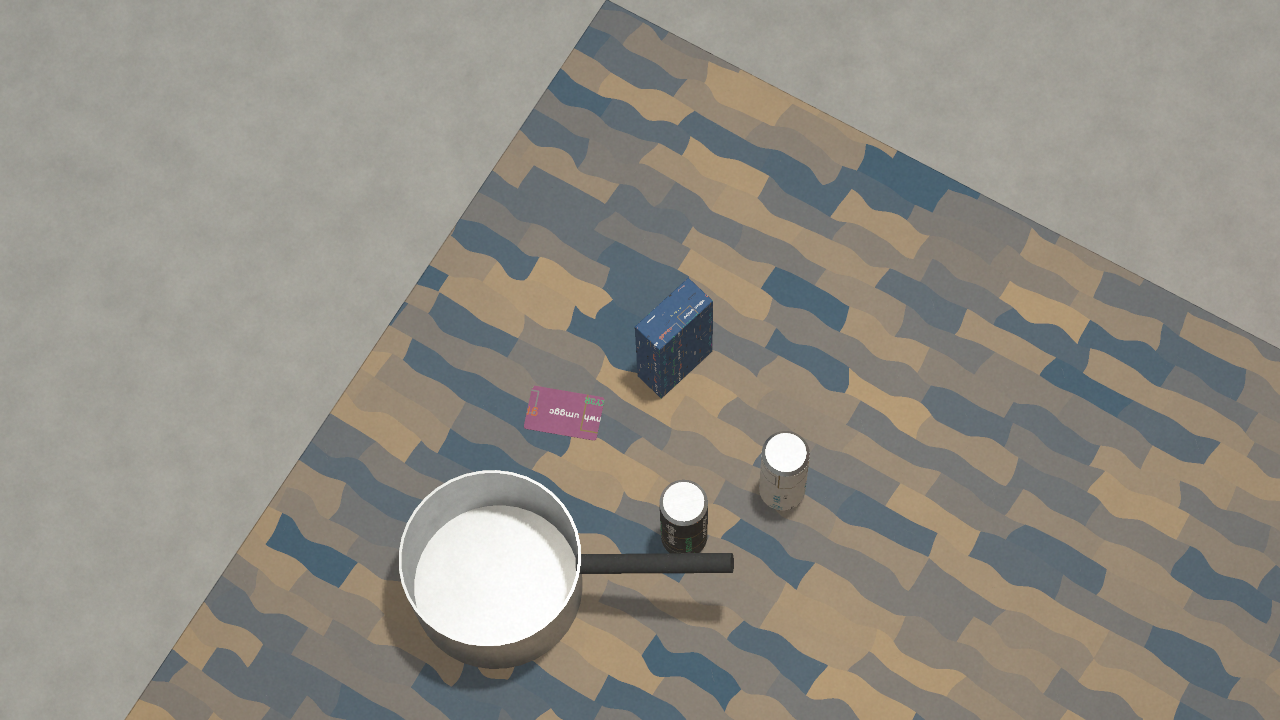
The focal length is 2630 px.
Operator: Depth to the pot @ (508, 568), please.
A. 2.99 metres
B. 10.50 metres
C. 5.60 metres
D. 1.59 metres
Robot: A.
Operator: Estimate how far from the lens the card @ (564, 413) is.
A. 1.25 metres
B. 3.05 metres
C. 1.96 metres
D. 4.77 metres
Robot: B.
Operator: Tell me the distance from the viewpoint to the can @ (684, 517).
A. 5.51 metres
B. 2.87 metres
Robot: B.
